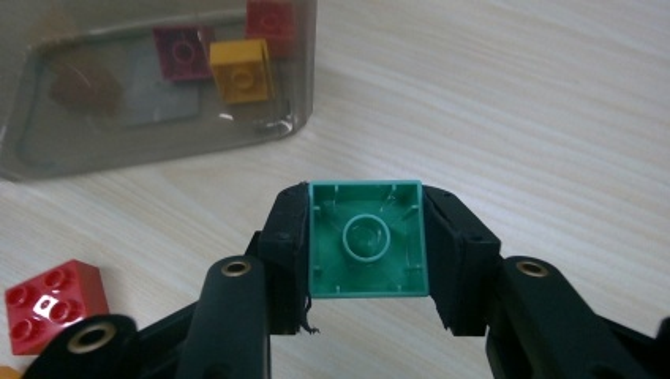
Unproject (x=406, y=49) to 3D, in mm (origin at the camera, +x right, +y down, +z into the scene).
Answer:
(53, -102, 252)

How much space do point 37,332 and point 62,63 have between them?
0.19 metres

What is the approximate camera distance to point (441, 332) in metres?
0.17

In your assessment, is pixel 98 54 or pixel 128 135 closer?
pixel 128 135

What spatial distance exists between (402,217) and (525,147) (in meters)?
0.16

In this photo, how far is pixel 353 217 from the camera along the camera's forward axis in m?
0.10

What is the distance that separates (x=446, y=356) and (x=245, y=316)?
14.1 cm

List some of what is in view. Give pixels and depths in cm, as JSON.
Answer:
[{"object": "green brick", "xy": [367, 239], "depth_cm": 9.4}]

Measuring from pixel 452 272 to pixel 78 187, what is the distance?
222 mm

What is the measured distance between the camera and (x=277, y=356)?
0.17m

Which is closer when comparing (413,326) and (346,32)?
(413,326)

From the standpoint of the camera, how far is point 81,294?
0.16 meters

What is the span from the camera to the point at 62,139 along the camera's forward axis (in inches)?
8.55

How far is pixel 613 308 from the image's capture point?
0.17 metres

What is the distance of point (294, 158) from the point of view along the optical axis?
8.35 inches

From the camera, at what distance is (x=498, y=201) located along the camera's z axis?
0.20m

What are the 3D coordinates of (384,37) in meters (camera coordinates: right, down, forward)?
(0.038, -0.114, 0.257)
